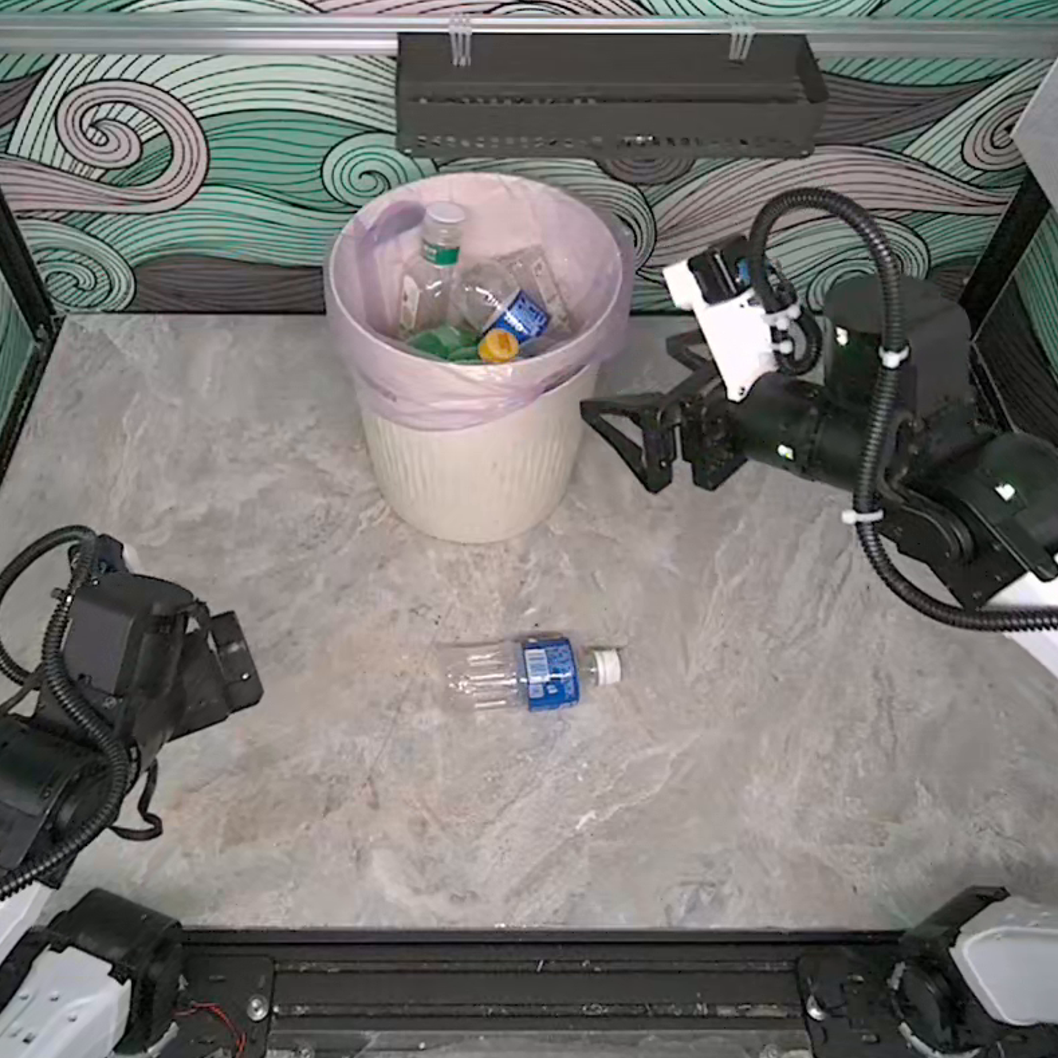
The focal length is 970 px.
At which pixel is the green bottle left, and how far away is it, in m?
(451, 343), 0.921 m
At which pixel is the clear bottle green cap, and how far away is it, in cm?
(436, 302), 97.1 cm
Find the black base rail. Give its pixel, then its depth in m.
(247, 1007), 0.743 m
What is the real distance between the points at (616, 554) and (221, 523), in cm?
42.0
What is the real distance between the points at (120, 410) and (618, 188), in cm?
64.0
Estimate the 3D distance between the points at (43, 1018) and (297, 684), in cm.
36.3
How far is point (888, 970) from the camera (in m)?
0.76
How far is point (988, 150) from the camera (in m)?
1.09
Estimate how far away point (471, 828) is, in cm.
84.3
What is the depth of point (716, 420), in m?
0.59
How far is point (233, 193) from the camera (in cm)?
114.0
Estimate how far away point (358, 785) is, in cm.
86.6
